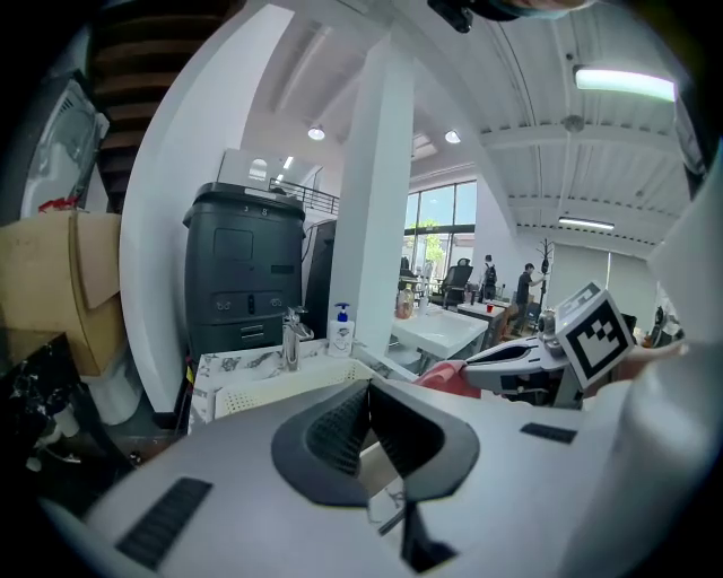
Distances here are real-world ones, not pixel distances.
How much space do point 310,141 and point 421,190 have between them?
13.530ft

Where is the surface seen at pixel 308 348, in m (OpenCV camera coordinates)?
(-0.167, 0.166, 0.486)

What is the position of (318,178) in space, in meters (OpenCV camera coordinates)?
(-1.454, -3.575, 4.652)

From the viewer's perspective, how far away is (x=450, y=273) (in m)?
2.54

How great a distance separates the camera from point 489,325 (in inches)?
53.67

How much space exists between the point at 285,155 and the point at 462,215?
5.62m

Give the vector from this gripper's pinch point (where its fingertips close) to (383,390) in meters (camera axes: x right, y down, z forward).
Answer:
(0.003, 0.001, -0.021)

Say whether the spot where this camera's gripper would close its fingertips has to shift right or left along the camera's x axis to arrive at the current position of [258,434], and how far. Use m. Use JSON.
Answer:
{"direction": "left", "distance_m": 0.048}

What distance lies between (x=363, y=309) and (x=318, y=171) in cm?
570.6

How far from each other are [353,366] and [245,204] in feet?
2.41

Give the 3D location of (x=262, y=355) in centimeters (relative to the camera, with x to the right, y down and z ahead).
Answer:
(-26.6, 16.2, 39.3)

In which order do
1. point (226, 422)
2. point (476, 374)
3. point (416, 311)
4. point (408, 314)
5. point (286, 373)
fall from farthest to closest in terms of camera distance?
point (416, 311) > point (408, 314) > point (286, 373) > point (476, 374) > point (226, 422)

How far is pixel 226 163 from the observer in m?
1.20

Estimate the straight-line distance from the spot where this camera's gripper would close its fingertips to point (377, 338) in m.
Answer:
0.62

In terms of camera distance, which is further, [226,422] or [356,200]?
[356,200]

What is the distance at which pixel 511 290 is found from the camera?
3.63 meters

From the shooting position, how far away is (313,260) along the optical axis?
45.57 inches

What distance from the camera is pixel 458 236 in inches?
193.33

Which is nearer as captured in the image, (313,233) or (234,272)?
(234,272)

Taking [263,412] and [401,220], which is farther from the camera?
[401,220]

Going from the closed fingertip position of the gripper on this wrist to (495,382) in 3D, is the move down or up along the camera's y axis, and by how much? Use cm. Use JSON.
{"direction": "down", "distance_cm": 4.6}

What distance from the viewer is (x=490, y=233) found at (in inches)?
155.41

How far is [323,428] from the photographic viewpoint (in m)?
0.06

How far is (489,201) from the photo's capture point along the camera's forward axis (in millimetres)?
3838

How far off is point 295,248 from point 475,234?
5196 millimetres

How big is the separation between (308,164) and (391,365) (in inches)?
233.30

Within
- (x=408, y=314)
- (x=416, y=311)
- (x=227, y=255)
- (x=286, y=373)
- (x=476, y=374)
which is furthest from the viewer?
(x=416, y=311)
